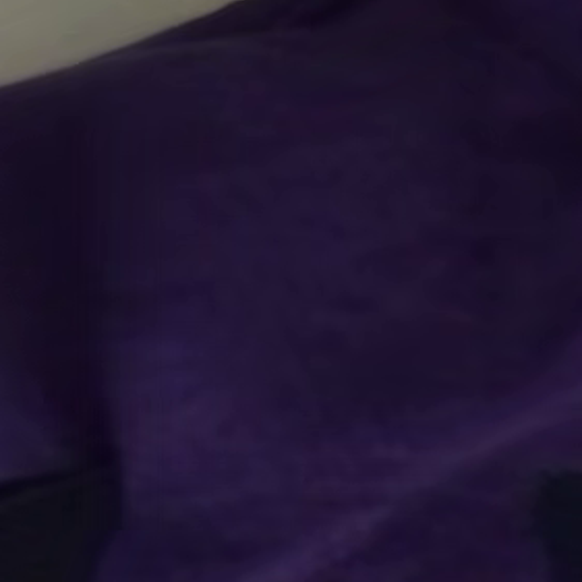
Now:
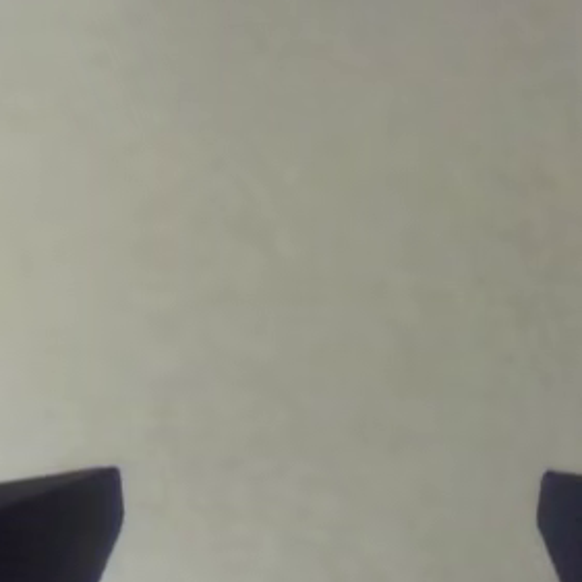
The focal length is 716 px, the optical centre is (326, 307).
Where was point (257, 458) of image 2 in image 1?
hidden
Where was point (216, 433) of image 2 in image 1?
out of view
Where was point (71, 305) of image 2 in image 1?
out of view
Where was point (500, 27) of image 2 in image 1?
out of view
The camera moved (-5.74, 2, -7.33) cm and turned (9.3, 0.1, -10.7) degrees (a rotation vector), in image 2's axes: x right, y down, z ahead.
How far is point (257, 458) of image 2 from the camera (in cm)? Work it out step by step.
Match in image 1: hidden, so can't triangulate
Depth by eye ~ 21.9 cm
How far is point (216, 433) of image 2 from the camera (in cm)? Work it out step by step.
Match in image 1: out of view, so can't triangulate
Depth by eye ~ 21.8 cm
